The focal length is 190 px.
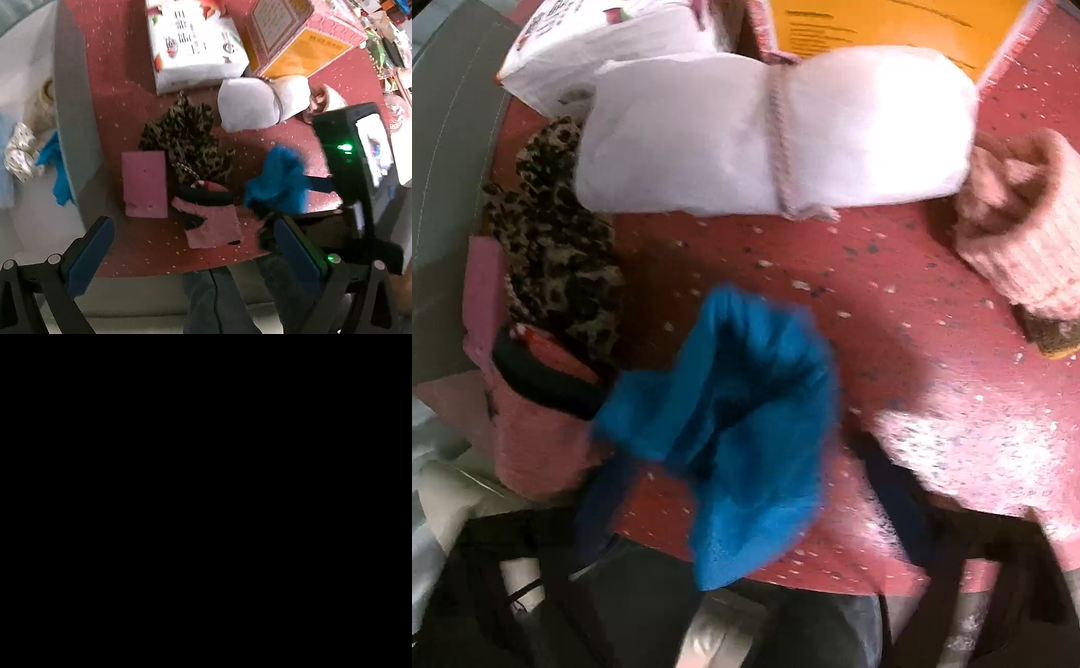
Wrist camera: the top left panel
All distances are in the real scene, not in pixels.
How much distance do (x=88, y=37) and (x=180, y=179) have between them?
9.72 inches

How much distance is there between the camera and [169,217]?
0.213 m

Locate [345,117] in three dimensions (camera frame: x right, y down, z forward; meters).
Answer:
(0.078, -0.026, 0.083)

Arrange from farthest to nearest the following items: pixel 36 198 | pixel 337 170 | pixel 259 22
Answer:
pixel 36 198
pixel 259 22
pixel 337 170

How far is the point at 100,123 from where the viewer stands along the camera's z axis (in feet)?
0.652

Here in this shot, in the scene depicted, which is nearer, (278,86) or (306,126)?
(278,86)

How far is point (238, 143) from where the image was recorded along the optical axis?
226 millimetres

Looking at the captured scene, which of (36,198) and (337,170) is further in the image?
(36,198)

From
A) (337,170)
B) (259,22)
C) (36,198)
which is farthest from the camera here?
(36,198)

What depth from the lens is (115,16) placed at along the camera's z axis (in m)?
0.197

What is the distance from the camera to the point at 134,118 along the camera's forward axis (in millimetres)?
206

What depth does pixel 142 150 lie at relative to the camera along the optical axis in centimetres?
20.5

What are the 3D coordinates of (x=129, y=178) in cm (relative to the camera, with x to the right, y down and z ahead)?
(-7.8, 1.3, 18.6)

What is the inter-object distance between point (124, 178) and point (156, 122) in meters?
0.069

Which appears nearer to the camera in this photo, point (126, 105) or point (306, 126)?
point (126, 105)

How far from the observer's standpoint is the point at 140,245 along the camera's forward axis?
0.680 ft

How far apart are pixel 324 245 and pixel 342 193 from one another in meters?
0.032

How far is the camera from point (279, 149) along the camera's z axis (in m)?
0.186

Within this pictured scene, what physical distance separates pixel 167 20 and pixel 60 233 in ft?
0.933

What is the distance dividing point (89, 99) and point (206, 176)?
0.166 m

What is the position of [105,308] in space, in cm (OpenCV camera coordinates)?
(-28.4, 41.9, 38.3)

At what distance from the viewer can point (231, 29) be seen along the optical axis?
0.160m

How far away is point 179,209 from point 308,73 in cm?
21.5
